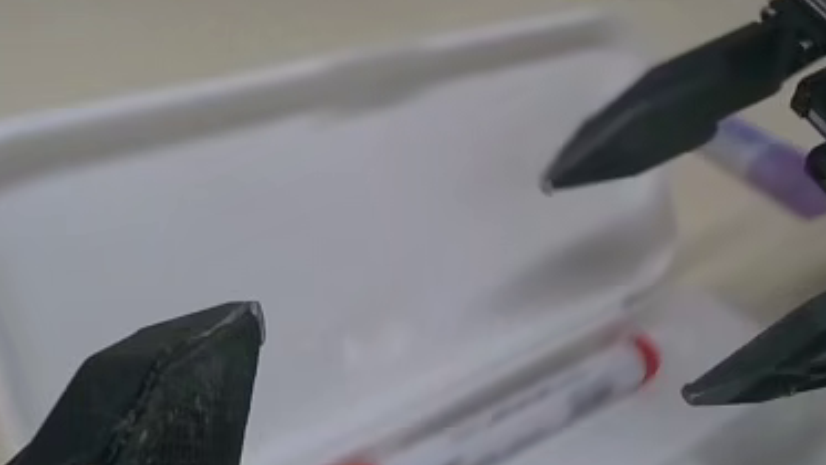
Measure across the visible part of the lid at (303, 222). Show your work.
True size ≈ 9.1 cm
Opposite edges: (274, 72), (349, 450)
Size in the image = √((349 - 274)² + (450 - 72)²) = 385 px
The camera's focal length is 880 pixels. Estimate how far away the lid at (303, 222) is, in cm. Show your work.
Depth = focal length × true size / size in the image = 880 × 9.1 / 385 = 20.8 cm
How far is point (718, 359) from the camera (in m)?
0.280
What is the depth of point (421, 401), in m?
0.226
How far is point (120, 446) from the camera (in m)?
0.065
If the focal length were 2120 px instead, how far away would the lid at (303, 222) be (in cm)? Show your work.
Depth = focal length × true size / size in the image = 2120 × 9.1 / 385 = 50.1 cm
